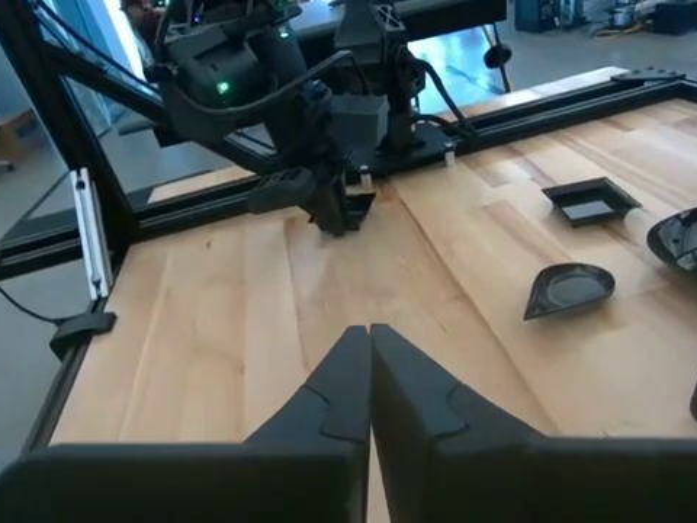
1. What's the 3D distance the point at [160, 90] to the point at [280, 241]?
around 20.1 cm
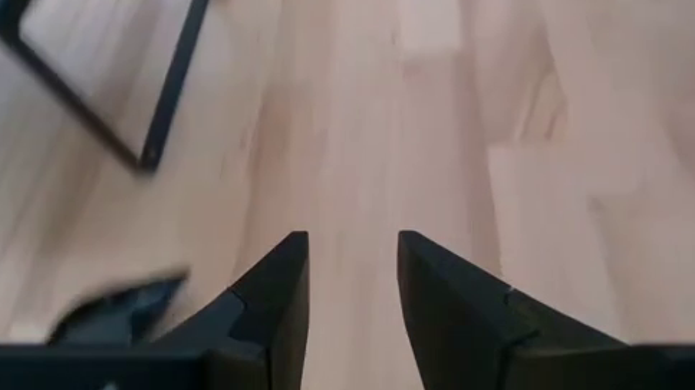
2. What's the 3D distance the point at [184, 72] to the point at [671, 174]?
around 31.8 cm
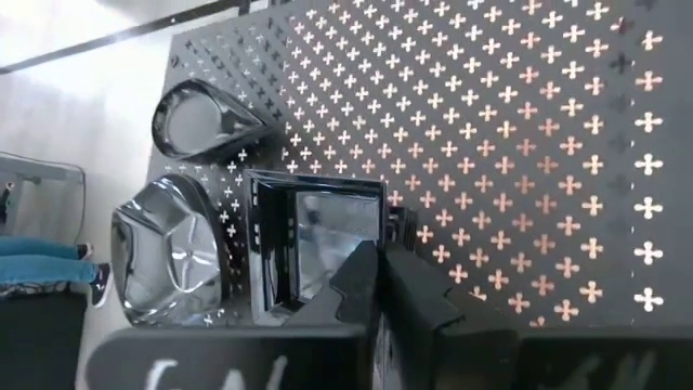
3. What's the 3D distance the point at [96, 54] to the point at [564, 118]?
around 300.0 cm
